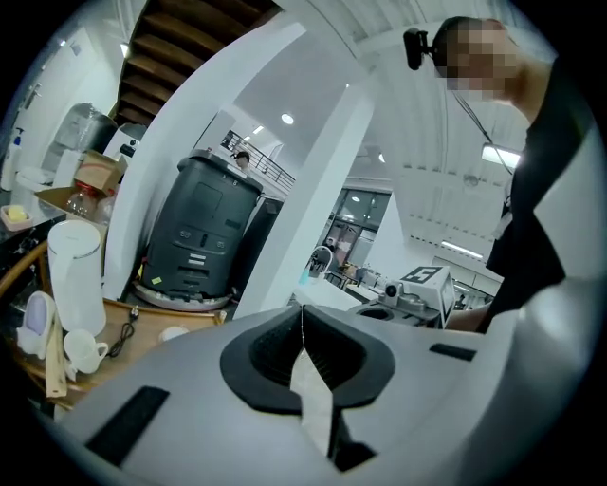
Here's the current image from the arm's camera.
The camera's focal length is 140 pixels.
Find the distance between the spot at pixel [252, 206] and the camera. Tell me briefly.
The spot at pixel [252, 206] sits about 101 cm away.
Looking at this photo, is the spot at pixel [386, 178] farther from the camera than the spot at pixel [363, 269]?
yes
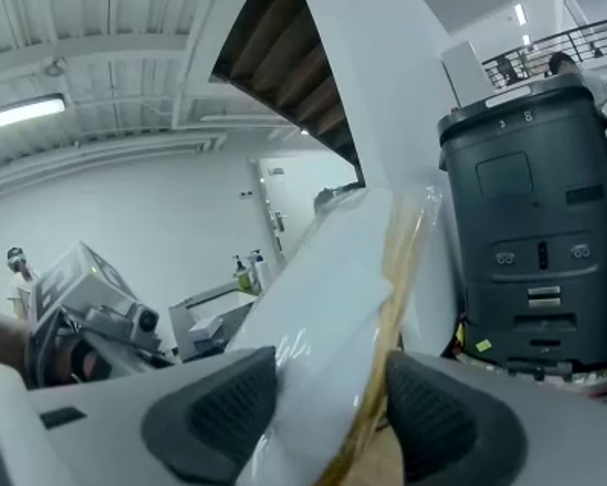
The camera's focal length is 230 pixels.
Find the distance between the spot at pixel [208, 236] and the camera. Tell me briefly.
The spot at pixel [208, 236] sits about 310 cm away.
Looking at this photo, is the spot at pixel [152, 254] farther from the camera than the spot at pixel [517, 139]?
yes
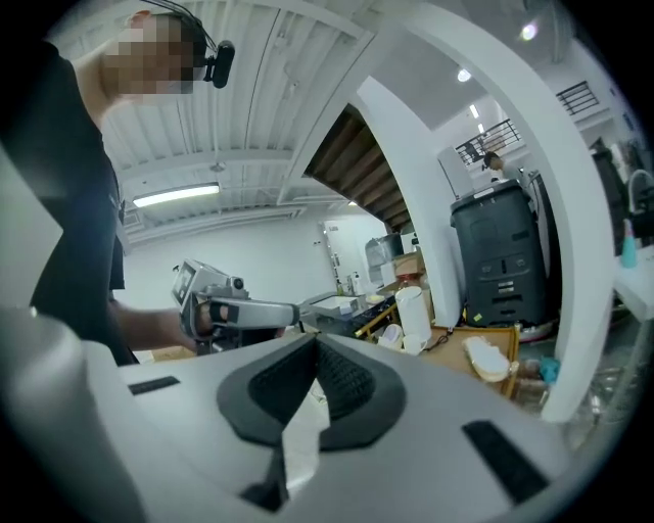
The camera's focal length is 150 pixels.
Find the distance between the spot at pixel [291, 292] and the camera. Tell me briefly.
The spot at pixel [291, 292] sits about 330 cm away.
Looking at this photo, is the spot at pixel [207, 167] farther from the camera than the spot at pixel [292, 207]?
no
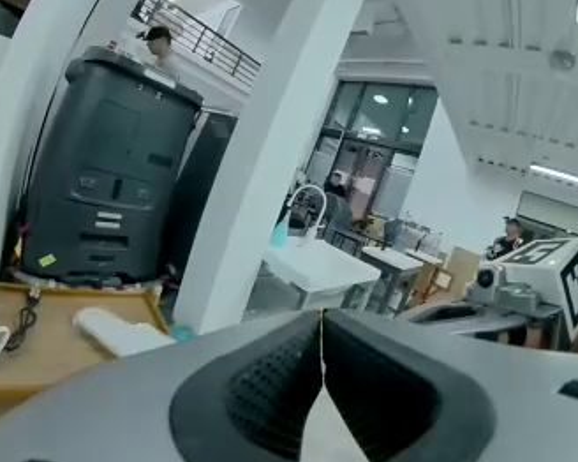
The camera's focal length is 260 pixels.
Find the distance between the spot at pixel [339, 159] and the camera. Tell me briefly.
The spot at pixel [339, 159] sits about 634 cm away.
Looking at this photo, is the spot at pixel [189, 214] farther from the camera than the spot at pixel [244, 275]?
yes
